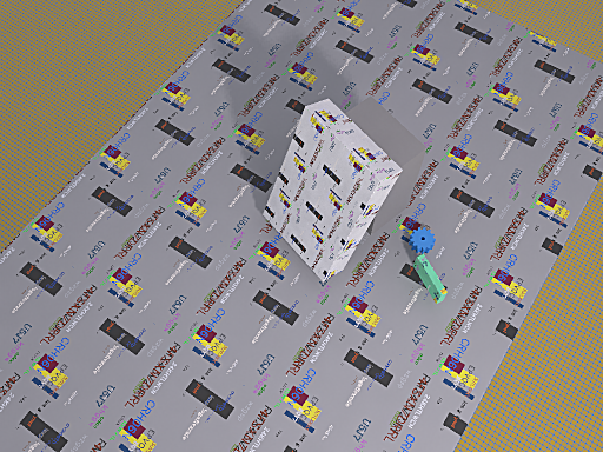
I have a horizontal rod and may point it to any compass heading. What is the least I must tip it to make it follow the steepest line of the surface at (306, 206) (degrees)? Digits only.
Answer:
68
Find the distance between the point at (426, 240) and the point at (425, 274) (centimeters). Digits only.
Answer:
6.0
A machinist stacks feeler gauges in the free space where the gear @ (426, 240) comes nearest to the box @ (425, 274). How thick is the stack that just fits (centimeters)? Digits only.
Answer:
1.5
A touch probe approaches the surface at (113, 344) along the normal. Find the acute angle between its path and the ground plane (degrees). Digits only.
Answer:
90
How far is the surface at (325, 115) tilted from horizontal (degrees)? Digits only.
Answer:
22
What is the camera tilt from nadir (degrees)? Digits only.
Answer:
26
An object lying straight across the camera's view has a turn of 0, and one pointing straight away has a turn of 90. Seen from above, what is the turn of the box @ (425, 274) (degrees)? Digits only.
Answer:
64
